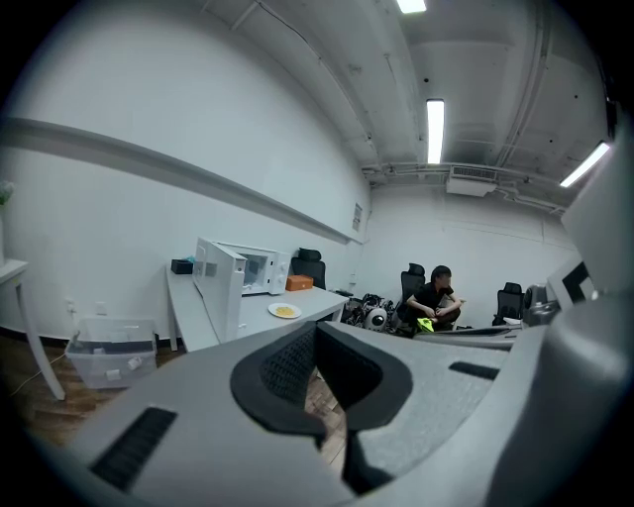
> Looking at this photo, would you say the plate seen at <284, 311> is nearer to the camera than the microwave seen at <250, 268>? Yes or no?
Yes
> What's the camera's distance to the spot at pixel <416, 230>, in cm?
Close to 303.3cm.
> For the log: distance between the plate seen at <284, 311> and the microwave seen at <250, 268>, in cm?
I'd say 40.0cm.
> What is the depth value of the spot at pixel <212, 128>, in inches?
Depth: 31.8in.
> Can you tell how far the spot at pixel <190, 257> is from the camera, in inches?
35.9in from the camera.
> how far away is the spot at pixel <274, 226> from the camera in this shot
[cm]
Depth: 165.1cm.
